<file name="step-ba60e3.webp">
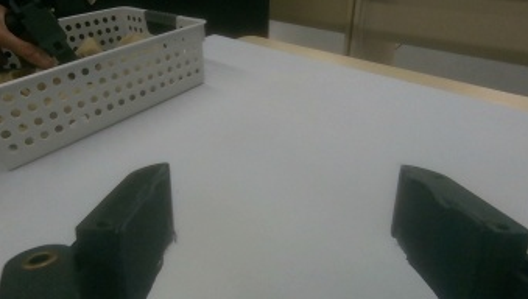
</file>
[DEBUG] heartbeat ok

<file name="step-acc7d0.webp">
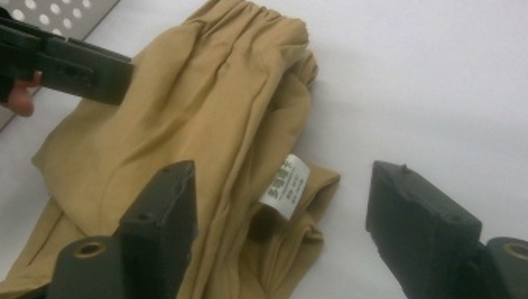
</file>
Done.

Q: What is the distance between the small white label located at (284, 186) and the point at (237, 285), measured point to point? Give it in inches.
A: 2
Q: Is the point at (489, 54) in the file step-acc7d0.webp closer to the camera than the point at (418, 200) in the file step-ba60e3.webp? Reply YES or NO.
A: NO
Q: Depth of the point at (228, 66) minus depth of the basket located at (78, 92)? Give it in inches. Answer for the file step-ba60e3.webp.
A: 8
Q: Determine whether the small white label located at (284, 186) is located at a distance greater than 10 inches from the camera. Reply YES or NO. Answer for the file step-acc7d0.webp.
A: NO
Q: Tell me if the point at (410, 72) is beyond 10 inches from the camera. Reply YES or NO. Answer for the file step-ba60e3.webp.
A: YES
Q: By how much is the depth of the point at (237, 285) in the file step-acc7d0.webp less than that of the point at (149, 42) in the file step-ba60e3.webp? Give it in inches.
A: 10
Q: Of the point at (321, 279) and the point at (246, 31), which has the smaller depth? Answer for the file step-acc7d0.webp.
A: point at (321, 279)
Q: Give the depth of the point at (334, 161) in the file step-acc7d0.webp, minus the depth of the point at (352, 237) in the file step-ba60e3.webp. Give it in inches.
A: -2
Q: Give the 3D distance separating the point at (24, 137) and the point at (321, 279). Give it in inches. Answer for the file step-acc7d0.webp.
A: 11
